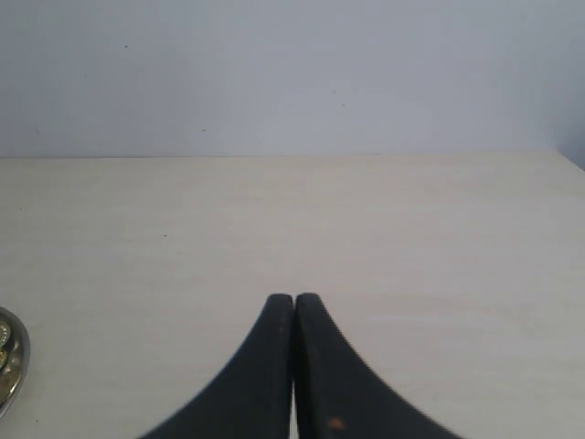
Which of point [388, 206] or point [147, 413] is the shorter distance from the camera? Point [147, 413].
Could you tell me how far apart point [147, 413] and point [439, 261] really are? 300 mm.
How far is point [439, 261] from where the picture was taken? 458 mm.
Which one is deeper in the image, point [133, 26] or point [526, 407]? Point [133, 26].
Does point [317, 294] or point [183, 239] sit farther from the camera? Point [183, 239].
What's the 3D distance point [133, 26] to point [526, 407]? 589 mm.
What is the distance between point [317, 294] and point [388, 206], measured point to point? 187 mm.
